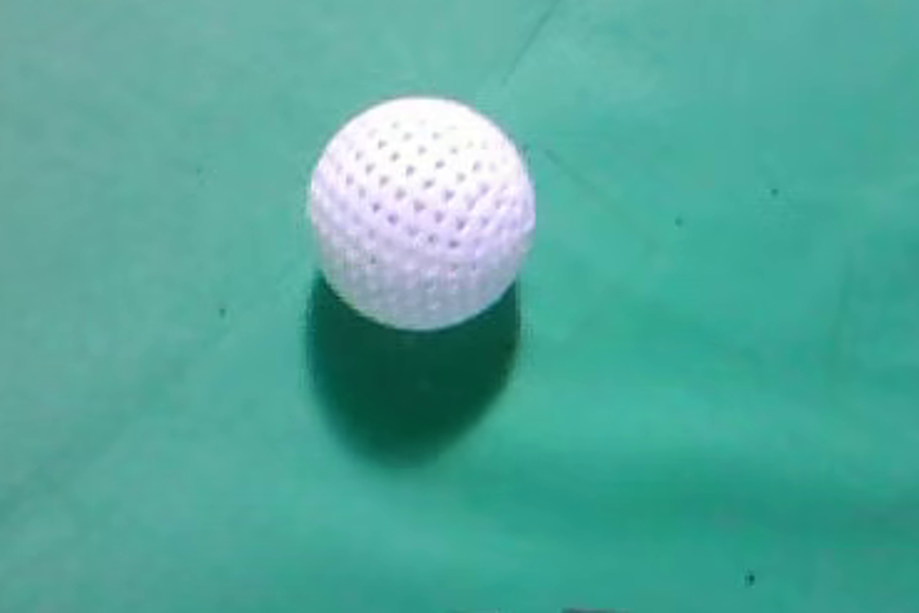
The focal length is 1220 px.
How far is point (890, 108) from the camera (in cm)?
24.6
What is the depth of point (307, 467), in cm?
23.5
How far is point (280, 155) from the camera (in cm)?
24.1
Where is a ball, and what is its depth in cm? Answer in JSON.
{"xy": [422, 213], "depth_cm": 19.1}
